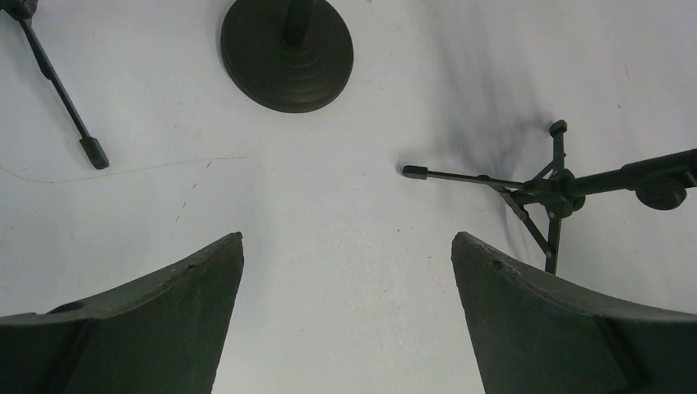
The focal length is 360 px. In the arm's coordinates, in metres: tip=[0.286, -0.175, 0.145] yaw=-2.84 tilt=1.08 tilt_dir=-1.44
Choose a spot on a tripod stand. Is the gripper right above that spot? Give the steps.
Tripod stand: at (659, 176)
Going straight down, the gripper lands at: (296, 252)
Gap right in the picture ≈ 0.185 m
Gap up in the picture ≈ 0.039 m
Picture right, in the arm's axes = (cos(yaw), sin(yaw)) = (cos(-2.84), sin(-2.84)) = (-0.955, -0.297)
Picture up, in the arm's axes = (-sin(yaw), cos(yaw)) = (0.297, -0.955)
Move = gap right · picture right + gap up · picture up = 0.185 · (-0.955, -0.297) + 0.039 · (0.297, -0.955) = (-0.165, -0.092) m
Target = tip + move = (0.286, -0.175) + (-0.165, -0.092) = (0.121, -0.267) m
Length of the move = √((-0.165)² + (-0.092)²) = 0.189 m
Lined up (within 0.02 m)? 0.189 ≥ 0.02, so no
